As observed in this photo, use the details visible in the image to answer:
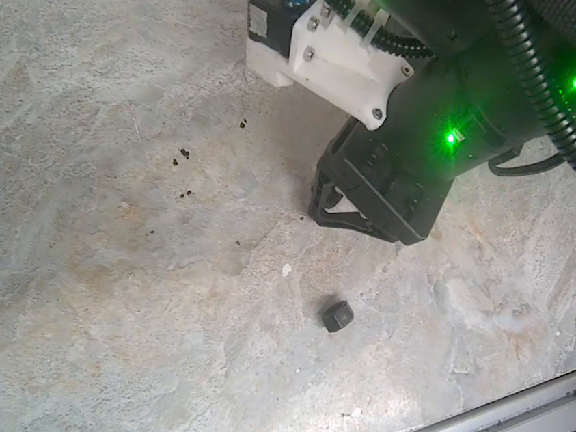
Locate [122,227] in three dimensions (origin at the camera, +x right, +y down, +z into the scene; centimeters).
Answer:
(-10.2, 0.7, 29.9)

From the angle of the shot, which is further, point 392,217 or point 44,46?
point 44,46

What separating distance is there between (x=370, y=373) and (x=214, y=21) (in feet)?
0.878

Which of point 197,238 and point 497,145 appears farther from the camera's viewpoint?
point 197,238

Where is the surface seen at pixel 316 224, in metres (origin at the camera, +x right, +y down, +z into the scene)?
(0.022, 0.007, 0.341)

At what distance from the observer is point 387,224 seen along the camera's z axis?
0.250 m

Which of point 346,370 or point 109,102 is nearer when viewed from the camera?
point 109,102

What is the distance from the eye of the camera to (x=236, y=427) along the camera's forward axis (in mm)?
301

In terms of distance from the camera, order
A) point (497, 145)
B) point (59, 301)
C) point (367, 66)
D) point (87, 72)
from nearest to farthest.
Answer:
point (497, 145) → point (367, 66) → point (59, 301) → point (87, 72)

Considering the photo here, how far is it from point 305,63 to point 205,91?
107 mm

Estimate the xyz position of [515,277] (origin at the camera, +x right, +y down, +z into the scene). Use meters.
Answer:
(0.207, 0.053, 0.396)

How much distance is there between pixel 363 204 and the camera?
25.0 centimetres

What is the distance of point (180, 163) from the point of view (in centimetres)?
31.6

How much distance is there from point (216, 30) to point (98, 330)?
0.674 feet

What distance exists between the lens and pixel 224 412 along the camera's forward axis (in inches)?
11.83

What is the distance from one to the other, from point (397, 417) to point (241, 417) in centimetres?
12.0

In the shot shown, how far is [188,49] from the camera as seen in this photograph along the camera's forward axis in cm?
33.0

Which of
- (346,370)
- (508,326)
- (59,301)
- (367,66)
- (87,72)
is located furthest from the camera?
(508,326)

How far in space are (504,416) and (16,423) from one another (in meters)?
0.351

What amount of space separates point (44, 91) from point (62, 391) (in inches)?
6.61

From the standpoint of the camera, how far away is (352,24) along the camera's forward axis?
0.757ft

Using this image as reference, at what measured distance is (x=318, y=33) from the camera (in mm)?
240

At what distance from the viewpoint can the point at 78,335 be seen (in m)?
0.282
